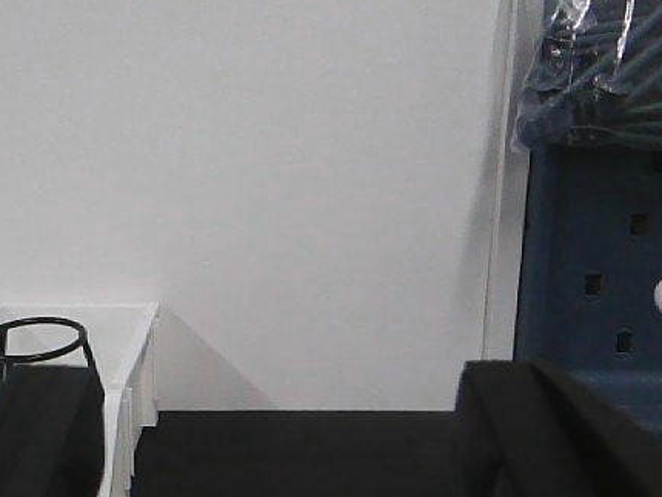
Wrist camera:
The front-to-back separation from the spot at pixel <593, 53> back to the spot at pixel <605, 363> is 14.5 cm.
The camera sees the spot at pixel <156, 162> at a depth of 69.4 cm.
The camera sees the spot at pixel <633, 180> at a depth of 70.3 cm.
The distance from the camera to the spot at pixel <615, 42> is 61.0 cm.
